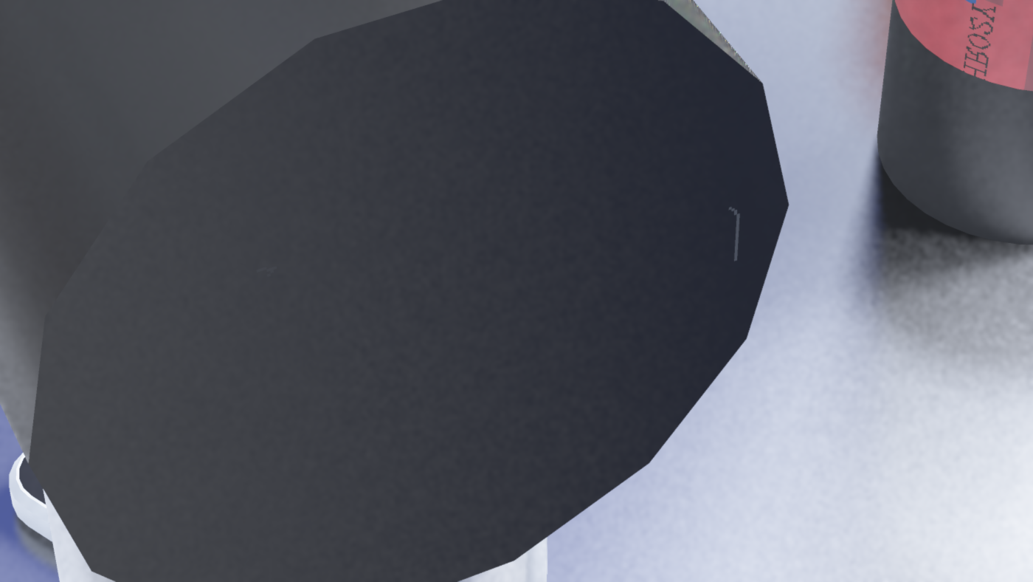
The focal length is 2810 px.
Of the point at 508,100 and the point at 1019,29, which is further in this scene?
the point at 1019,29

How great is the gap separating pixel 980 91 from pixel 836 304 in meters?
0.050

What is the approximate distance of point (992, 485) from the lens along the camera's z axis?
0.521m

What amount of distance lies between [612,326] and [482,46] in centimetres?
4.5

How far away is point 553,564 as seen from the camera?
508 millimetres

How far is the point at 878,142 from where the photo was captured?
0.589 m

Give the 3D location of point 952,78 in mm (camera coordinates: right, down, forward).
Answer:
(85, -41, 549)

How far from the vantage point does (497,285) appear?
28.2 centimetres

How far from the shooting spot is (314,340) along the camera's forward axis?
276 mm

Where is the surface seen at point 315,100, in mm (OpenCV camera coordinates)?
(-18, -17, 256)

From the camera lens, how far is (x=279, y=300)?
0.886 feet

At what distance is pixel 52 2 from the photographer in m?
0.268

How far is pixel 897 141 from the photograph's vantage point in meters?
0.574

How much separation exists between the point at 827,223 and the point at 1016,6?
67mm

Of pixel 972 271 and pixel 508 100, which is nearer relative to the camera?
pixel 508 100

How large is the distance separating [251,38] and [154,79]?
0.033 ft

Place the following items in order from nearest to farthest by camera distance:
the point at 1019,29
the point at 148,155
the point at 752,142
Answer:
the point at 148,155 → the point at 752,142 → the point at 1019,29

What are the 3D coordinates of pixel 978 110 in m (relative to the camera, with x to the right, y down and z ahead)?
(0.090, -0.035, 0.549)

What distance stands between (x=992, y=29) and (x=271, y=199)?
0.299m

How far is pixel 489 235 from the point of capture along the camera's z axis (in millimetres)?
277

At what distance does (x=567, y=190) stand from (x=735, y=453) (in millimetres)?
255

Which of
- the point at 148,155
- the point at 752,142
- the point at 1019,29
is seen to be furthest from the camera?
the point at 1019,29
